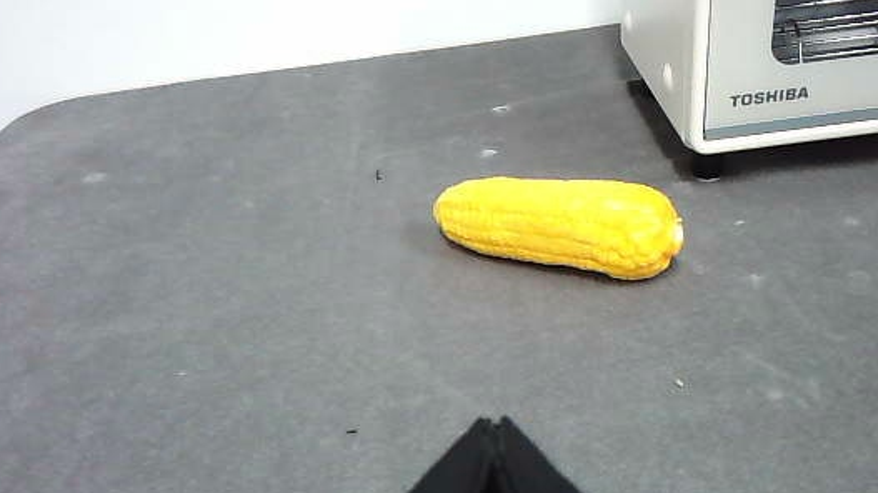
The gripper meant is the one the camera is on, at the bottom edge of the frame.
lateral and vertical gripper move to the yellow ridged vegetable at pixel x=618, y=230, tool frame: right: 5.8 cm, down: 2.5 cm
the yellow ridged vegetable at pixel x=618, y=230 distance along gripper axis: 23.2 cm
